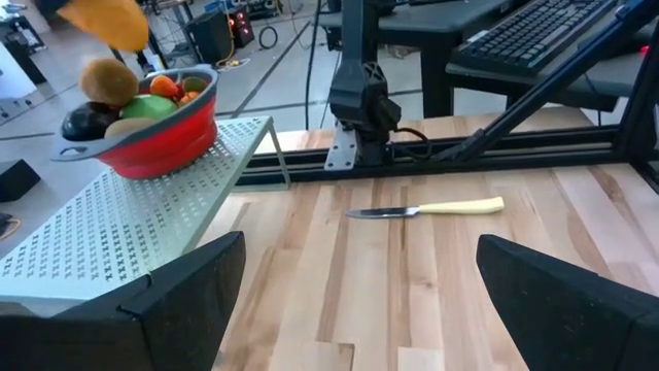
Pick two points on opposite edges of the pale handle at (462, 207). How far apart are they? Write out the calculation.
Real size ≈ 10.7 cm
Edges: (420, 212), (503, 204)
Apparent size = √((503 − 420)² + (212 − 204)²) = 83 px
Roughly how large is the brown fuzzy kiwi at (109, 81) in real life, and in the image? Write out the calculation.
Real size ≈ 5.7 cm
Edges: (91, 100), (125, 66)
Apparent size = √((125 − 91)² + (100 − 66)²) = 48 px
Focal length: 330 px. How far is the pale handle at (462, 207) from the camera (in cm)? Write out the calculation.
Distance = focal length × real size / apparent size = 330 × 10.7 / 83 = 42.5 cm
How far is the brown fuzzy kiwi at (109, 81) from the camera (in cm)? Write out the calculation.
Distance = focal length × real size / apparent size = 330 × 5.7 / 48 = 39.2 cm
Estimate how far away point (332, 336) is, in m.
0.355
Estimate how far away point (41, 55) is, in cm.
528.4
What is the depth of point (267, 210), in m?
0.539
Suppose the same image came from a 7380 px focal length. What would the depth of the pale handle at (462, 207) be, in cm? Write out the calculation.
Distance = focal length × real size / apparent size = 7380 × 10.7 / 83 = 951.4 cm
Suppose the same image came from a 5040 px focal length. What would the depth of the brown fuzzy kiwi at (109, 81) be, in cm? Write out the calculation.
Distance = focal length × real size / apparent size = 5040 × 5.7 / 48 = 598.5 cm
